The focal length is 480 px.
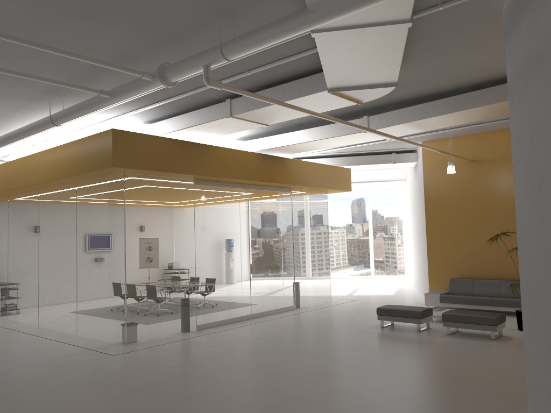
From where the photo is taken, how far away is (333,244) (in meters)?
21.7

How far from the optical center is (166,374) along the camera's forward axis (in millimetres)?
6980

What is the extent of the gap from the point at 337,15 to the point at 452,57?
331cm

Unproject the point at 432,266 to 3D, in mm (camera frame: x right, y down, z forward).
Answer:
(4297, 1658, 13071)

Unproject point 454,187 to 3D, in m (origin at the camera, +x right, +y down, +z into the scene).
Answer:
(4.79, -0.51, 12.74)

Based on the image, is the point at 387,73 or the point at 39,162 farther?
the point at 39,162

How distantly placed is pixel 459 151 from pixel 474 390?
26.7ft

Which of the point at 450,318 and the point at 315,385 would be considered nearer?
the point at 315,385

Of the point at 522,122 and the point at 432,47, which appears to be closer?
the point at 522,122

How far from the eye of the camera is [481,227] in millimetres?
12264

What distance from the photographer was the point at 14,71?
19.2ft

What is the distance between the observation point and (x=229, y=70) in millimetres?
7222

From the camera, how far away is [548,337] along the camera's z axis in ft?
14.7

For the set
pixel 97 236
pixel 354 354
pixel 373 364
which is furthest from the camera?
pixel 97 236

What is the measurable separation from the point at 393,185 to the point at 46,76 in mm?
16623

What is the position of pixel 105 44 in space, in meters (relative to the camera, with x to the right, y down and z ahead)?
(-2.20, -2.09, 6.16)

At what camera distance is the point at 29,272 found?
38.7ft

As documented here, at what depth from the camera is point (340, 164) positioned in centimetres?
1493

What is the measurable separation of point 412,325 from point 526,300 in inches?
210

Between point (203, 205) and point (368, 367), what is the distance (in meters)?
5.26

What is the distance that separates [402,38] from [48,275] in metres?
9.54

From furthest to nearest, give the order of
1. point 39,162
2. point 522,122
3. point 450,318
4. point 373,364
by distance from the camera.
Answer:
1. point 39,162
2. point 450,318
3. point 373,364
4. point 522,122

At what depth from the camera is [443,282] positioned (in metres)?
12.9
